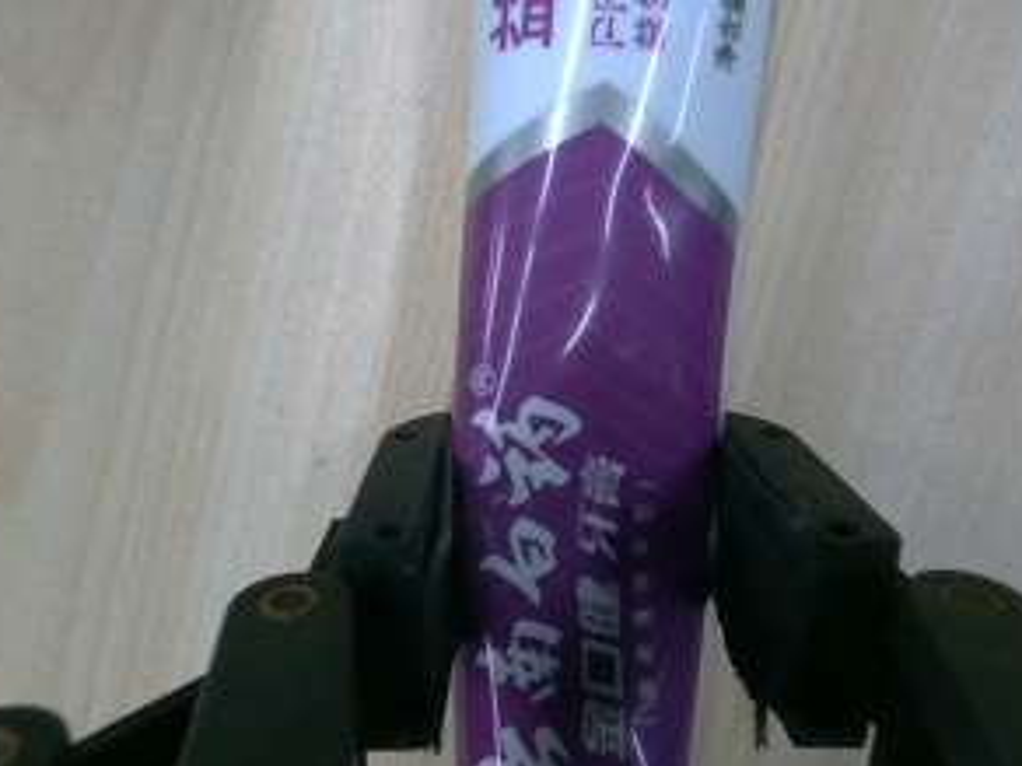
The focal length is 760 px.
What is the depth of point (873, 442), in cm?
11.2
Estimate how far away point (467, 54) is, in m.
0.105
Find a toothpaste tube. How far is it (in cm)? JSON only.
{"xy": [617, 78], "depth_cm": 7.5}
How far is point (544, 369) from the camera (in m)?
0.077
